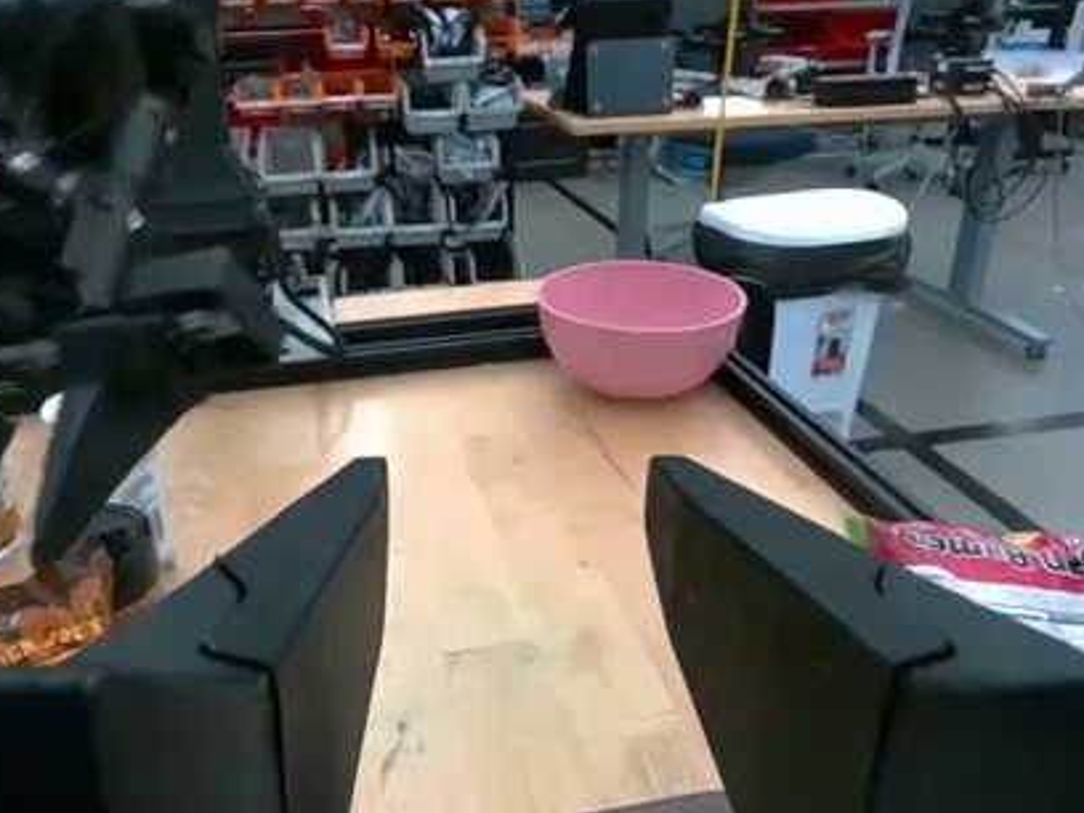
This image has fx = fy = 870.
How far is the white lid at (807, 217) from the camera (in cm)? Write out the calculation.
Real span ≈ 44.4 cm
Endpoints: (700, 217), (907, 217)
Span in pixels = 907 - 700 = 207 px
Distance from the camera = focal length * real span / span in pixels = 870 * 44.4 / 207 = 186.6 cm
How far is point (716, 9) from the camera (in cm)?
239.3
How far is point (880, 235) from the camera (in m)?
1.818
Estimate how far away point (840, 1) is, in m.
4.416
